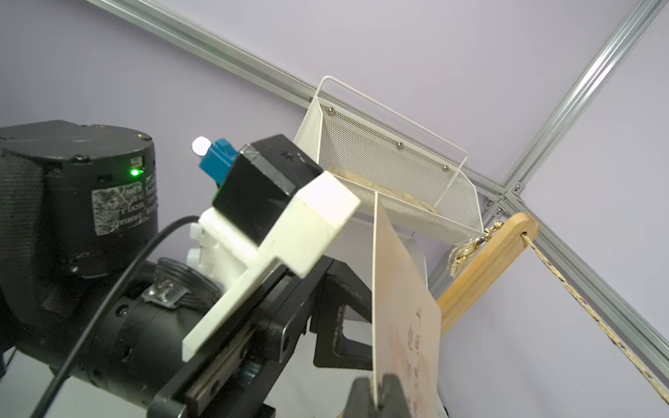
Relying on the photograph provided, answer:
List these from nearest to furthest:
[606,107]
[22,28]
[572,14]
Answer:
[22,28], [572,14], [606,107]

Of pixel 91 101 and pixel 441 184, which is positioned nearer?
pixel 91 101

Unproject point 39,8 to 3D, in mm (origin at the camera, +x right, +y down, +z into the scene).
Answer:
(-342, -220, 440)

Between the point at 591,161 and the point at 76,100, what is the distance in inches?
33.12

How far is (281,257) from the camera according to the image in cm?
13.0

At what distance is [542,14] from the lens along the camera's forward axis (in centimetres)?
55.6

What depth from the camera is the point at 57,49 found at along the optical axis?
466 mm

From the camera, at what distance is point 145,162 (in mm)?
178

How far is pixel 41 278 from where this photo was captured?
0.16m

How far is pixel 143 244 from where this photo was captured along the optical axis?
0.19m

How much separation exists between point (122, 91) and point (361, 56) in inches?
13.32

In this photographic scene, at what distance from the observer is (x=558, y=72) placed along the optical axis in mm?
622

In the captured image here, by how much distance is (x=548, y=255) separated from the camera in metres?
0.63

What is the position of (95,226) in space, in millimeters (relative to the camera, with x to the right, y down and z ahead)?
(-103, 7, 165)

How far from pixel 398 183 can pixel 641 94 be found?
1.504 ft

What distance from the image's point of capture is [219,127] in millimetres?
556

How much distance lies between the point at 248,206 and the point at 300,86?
1.426 ft

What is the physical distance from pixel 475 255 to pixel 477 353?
0.50 m

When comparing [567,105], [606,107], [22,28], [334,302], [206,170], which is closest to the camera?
[206,170]

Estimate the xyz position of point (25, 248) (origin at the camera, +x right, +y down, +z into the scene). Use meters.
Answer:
(-0.124, 0.015, 0.156)

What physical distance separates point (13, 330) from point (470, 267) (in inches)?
12.68

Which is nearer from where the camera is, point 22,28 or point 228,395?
point 228,395
